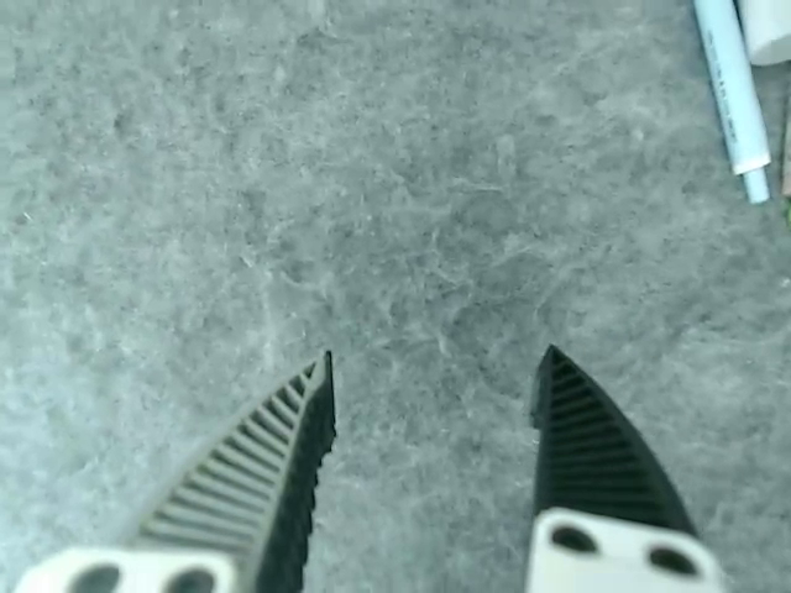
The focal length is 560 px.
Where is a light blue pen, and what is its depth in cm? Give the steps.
Pixel: (732, 87)
Endpoints: (717, 104), (757, 94)
Size in pixels = √((757 - 717)² + (104 - 94)²) = 41 px
Real size ≈ 1.3 cm
Depth = focal length × real size / size in pixels = 560 × 1.3 / 41 = 17.8 cm
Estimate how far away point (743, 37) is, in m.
0.181
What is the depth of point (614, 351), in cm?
17.0
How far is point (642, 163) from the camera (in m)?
0.178
